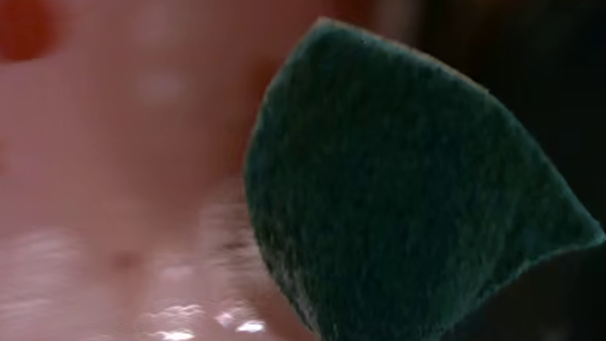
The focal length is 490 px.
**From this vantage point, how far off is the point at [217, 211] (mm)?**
It's roughly 146 millimetres from the lens.

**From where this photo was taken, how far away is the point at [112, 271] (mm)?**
Roughly 145 millimetres from the viewpoint.

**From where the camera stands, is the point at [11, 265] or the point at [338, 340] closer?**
The point at [338, 340], I think.

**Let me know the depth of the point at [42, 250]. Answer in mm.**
Looks like 144 millimetres.

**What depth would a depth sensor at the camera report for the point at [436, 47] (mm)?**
I'd say 149 millimetres.

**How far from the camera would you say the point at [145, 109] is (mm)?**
146 millimetres, roughly.

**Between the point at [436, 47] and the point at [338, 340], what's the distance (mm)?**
Looks like 105 millimetres.

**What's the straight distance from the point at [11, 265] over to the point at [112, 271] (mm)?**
It's about 26 millimetres.

